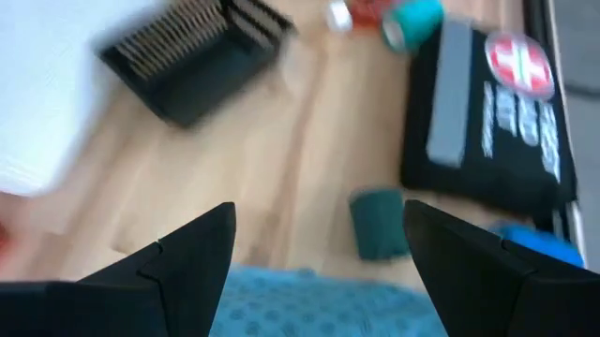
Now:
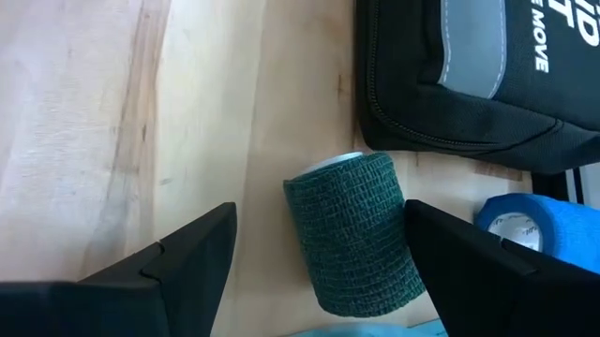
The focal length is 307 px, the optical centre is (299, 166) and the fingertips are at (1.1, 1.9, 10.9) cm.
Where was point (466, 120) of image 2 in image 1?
[447, 175]
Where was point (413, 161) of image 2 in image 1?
[436, 199]
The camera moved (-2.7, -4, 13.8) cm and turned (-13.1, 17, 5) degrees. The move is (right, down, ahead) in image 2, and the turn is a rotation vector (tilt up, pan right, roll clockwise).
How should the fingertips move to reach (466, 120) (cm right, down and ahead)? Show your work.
Match in image 1: (447, 175)
Lens distortion: small
Corrected for the turn = (447, 175) rotated by (13.1, -17, -5) degrees = (345, 98)
Shift in x = 345 - 466 = -121 px
Pixels from centre = 345 - 299 = 46 px
Depth = (focal length × move right - pixels from centre × move ahead) / shift = (307 × (-2.7) - 46 × 13.8) / (-121) = (-828.9 - 634.8) / (-121) = -1463.7 / (-121) = 12.1 cm
Right of the camera = (x - centre x) × depth / focal length = (466 - 299) × 12.1 / 307 = 6.6 cm
Down from the camera = (y - centre y) × depth / focal length = (120 - 166) × 12.1 / 307 = -1.8 cm
Offset = (right, down, depth) - fingertips = (6.6, -1.8, 12.1) - (1.1, 1.9, 10.9) = (5.5, -3.7, 1.2) cm
Between the fingers? no
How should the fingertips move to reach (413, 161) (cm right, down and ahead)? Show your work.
Match in image 1: (436, 199)
Lens distortion: small
Corrected for the turn = (436, 199) rotated by (13.1, -17, -5) degrees = (336, 121)
Shift in x = 336 - 413 = -77 px
Pixels from centre = 336 - 299 = 37 px
Depth = (focal length × move right - pixels from centre × move ahead) / shift = (307 × (-2.7) - 37 × 13.8) / (-77) = (-828.9 - 510.6) / (-77) = -1339.5 / (-77) = 17.4 cm
Right of the camera = (x - centre x) × depth / focal length = (413 - 299) × 17.4 / 307 = 6.5 cm
Down from the camera = (y - centre y) × depth / focal length = (161 - 166) × 17.4 / 307 = -0.3 cm
Offset = (right, down, depth) - fingertips = (6.5, -0.3, 17.4) - (1.1, 1.9, 10.9) = (5.4, -2.2, 6.5) cm
Between the fingers? no
